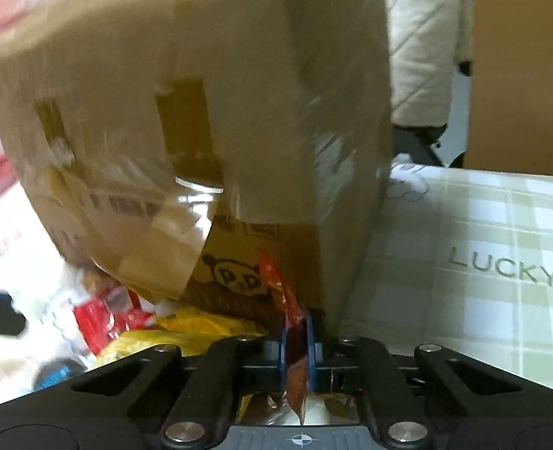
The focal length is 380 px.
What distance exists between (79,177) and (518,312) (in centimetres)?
30.8

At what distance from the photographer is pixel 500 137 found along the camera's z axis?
0.48m

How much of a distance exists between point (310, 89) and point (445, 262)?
0.599 feet

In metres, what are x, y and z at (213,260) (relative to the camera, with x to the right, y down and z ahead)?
(-0.037, 0.020, 0.217)

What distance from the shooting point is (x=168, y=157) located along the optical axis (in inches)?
7.20

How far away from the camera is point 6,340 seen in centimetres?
27.0

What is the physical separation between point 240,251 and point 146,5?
13.1 cm

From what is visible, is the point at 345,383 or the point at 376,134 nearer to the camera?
the point at 345,383

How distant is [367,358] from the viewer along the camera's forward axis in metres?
0.09

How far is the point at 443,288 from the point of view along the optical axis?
0.24 metres

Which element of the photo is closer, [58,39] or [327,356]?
[327,356]

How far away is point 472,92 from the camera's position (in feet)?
1.56

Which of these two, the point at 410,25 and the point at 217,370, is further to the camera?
the point at 410,25

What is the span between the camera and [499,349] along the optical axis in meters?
0.19

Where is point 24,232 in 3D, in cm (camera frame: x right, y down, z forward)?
(-32.8, 0.8, 41.0)

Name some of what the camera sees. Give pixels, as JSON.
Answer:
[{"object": "thin red-orange foil sachet", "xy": [296, 360]}]

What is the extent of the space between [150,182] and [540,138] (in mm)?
502

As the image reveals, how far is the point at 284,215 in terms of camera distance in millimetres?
175
